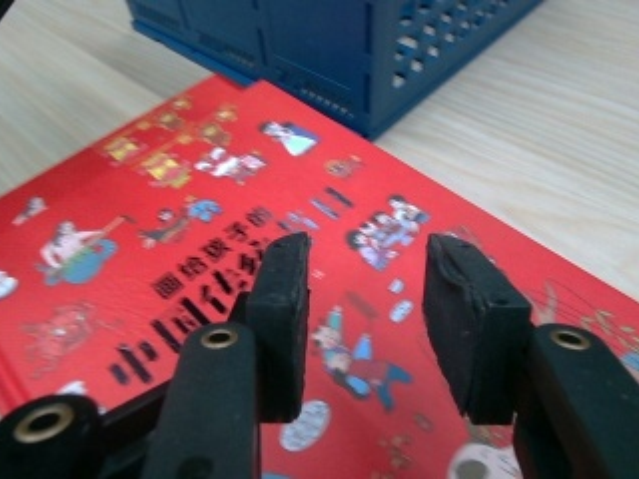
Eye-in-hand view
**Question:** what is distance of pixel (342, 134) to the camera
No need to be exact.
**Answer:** Approximately 21 centimeters.

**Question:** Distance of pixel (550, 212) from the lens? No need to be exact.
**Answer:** Approximately 22 centimeters.

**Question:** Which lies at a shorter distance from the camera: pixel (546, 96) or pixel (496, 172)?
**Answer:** Pixel (496, 172).

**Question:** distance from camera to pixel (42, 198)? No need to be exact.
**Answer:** Approximately 21 centimeters.

